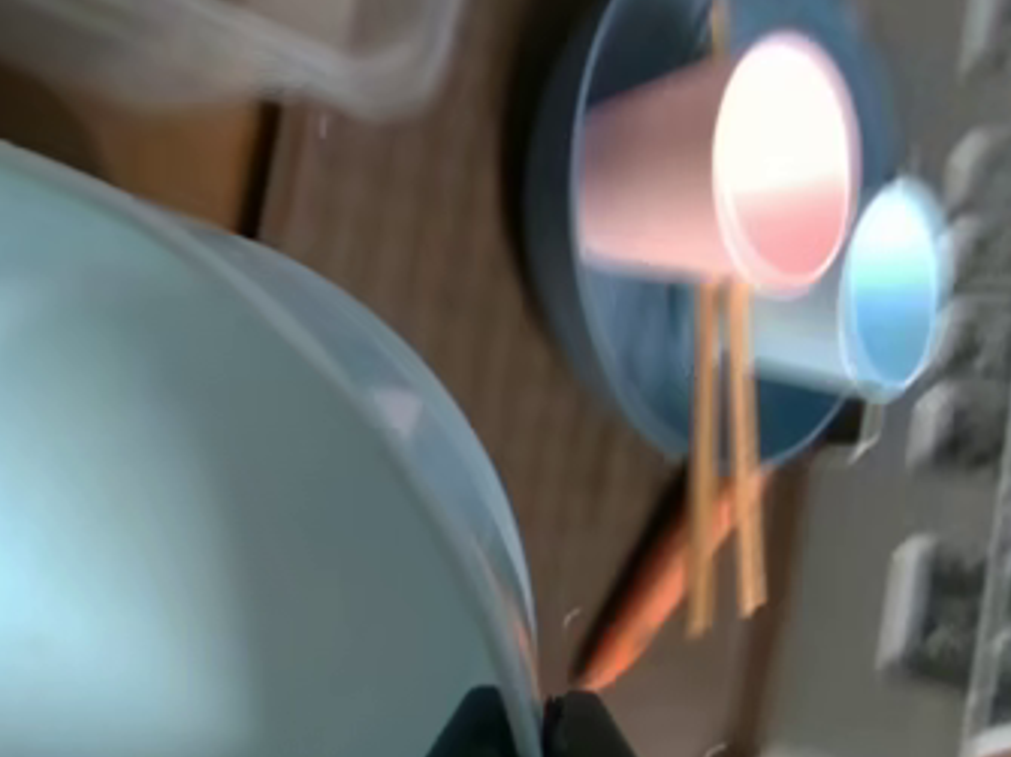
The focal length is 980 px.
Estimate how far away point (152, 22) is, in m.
0.172
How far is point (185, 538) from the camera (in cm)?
12.7
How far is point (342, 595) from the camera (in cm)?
12.0
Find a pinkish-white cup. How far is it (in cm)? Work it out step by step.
Position in the image: (716, 149)
Endpoints: (718, 58), (718, 278)
Size in pixels = 278 - 58 = 220 px
True size ~ 6.7 cm
Distance from the camera = focal length * true size / size in pixels = 980 * 6.7 / 220 = 29.8 cm
